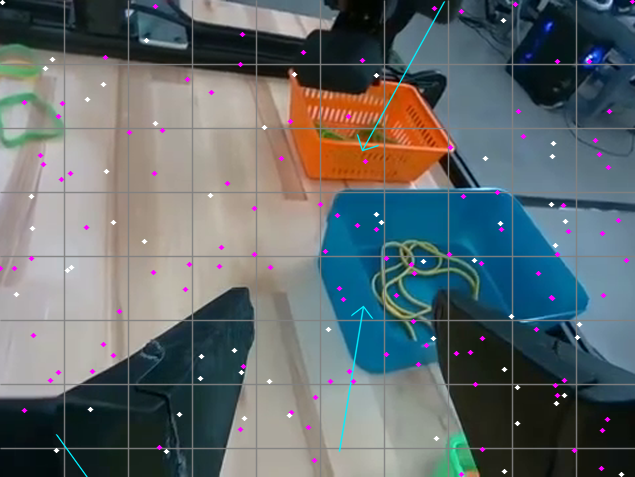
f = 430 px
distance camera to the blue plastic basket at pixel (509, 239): 0.38m
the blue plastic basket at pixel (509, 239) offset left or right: Right: 0.17m
